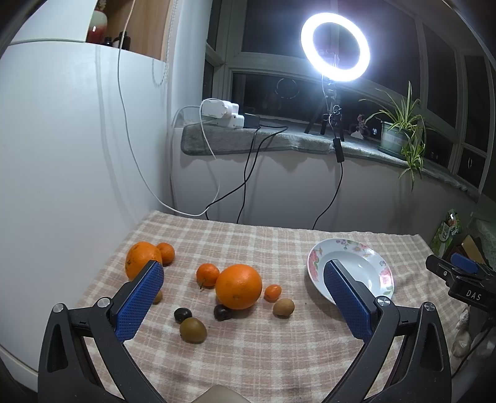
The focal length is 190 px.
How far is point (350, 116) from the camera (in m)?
1.040
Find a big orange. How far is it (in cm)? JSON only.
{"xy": [238, 287], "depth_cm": 22.5}
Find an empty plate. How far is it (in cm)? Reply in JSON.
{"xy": [377, 263], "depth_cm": 30.0}
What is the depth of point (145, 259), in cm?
24.3
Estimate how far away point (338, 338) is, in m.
0.198
